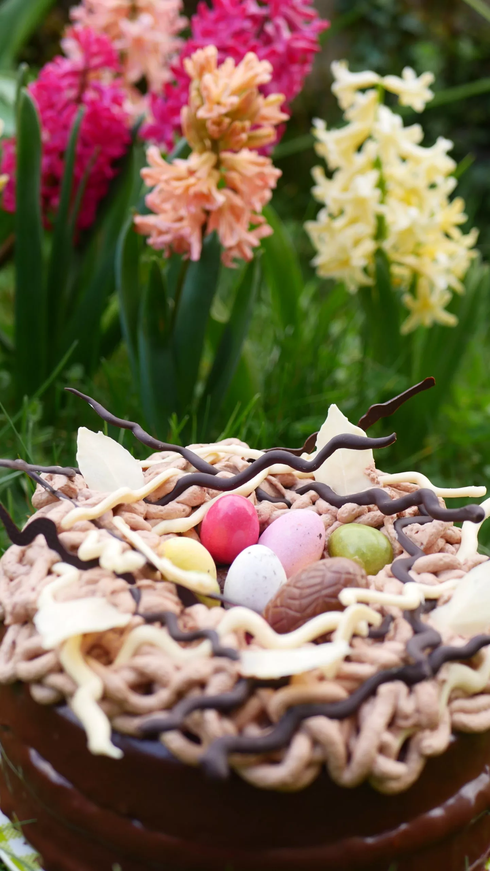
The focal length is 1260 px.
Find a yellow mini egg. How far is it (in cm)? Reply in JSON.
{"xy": [191, 560], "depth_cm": 48.2}
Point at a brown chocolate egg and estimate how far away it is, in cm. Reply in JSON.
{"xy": [313, 592], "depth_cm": 45.3}
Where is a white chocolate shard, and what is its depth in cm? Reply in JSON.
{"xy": [291, 660], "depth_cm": 40.7}
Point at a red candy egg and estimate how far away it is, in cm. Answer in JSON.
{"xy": [229, 528], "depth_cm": 50.2}
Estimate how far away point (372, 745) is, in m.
0.402
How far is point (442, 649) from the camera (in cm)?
42.8
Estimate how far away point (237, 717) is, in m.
0.407
